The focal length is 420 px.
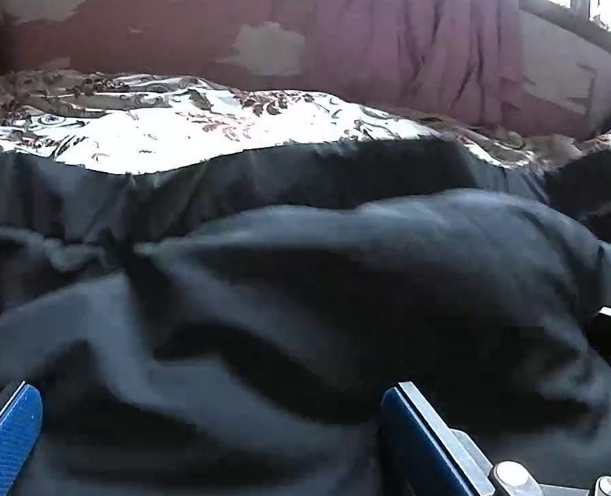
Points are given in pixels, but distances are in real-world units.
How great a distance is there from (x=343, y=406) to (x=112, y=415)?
67mm

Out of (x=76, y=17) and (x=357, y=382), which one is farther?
(x=76, y=17)

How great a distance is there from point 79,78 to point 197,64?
365 millimetres

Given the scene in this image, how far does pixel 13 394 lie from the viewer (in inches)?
3.21

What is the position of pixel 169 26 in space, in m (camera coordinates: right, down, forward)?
(-0.385, -0.695, 1.125)

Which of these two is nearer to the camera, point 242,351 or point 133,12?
point 242,351

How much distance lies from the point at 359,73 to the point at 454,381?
1.163 meters

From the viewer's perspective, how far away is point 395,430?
0.104 metres

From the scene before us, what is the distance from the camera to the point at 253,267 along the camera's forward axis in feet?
0.439

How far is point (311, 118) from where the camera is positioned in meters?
0.826

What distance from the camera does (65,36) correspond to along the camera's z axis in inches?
43.70

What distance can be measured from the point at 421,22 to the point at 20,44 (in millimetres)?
1308

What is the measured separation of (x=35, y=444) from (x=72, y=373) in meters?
0.025

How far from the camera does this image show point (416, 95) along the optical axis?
45.21 inches

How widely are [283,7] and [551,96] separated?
890mm

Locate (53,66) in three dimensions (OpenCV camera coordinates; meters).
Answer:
(-0.821, -0.646, 1.155)

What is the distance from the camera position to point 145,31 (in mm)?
1127

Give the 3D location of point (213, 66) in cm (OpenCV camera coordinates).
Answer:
(-26.0, -56.1, 118.9)

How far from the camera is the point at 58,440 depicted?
9.3 centimetres

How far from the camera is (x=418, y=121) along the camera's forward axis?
106.1cm

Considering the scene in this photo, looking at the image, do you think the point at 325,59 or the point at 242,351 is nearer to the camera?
the point at 242,351
